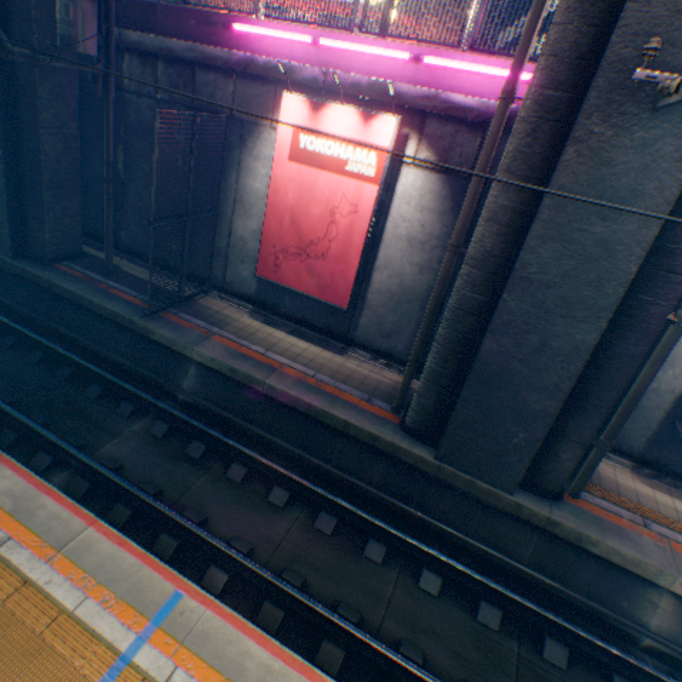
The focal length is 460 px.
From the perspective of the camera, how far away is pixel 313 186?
10.2 m

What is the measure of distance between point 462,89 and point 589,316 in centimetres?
535

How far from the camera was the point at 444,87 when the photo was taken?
9.45 metres

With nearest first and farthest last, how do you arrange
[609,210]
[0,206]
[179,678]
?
[179,678] → [609,210] → [0,206]

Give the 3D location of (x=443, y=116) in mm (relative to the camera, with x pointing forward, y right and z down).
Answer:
(9331, 2035, -4600)

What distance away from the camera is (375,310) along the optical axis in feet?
37.8

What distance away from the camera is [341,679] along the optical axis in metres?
6.56

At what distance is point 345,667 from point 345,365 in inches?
244

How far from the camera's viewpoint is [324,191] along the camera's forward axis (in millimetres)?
10173

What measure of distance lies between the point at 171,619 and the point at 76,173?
11.8 meters

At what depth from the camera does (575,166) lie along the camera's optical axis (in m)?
6.57

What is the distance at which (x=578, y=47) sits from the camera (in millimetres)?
6369

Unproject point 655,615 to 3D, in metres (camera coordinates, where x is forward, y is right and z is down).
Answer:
(8.43, 5.25, 4.61)

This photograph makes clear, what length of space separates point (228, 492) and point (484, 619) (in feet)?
15.9

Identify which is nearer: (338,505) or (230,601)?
(230,601)

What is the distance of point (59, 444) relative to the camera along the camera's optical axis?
826 centimetres

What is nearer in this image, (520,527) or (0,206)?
(520,527)

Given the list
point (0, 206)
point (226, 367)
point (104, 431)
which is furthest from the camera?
point (0, 206)

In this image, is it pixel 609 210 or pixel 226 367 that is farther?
pixel 226 367

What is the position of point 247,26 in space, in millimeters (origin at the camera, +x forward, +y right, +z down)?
(10400, -2260, -7512)

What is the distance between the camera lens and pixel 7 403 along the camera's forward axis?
9.06m

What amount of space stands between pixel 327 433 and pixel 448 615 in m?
3.85

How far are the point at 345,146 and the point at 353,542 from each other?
7.91 meters
